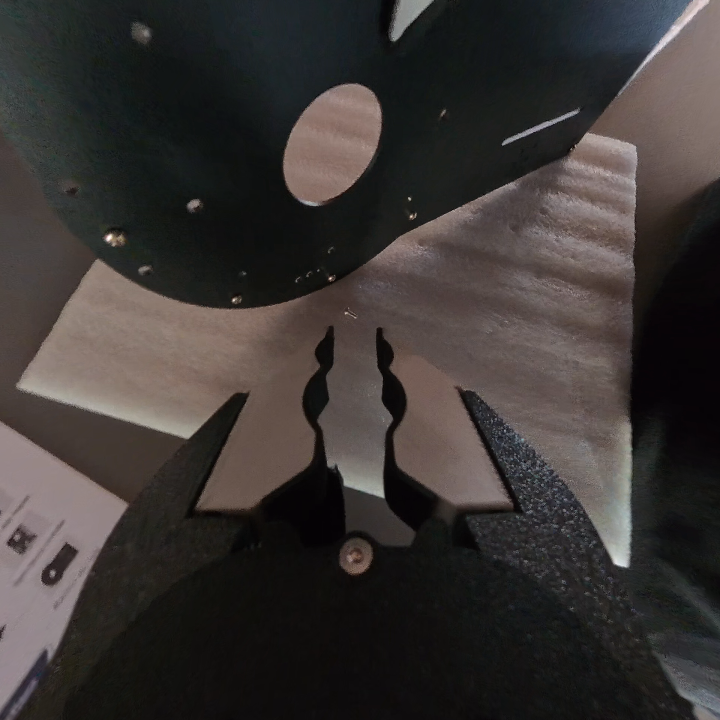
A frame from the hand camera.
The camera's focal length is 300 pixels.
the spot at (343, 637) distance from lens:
43 mm
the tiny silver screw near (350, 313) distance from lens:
173 mm
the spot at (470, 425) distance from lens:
82 mm
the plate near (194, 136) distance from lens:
75 mm
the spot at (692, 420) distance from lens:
145 mm
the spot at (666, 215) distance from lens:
209 mm
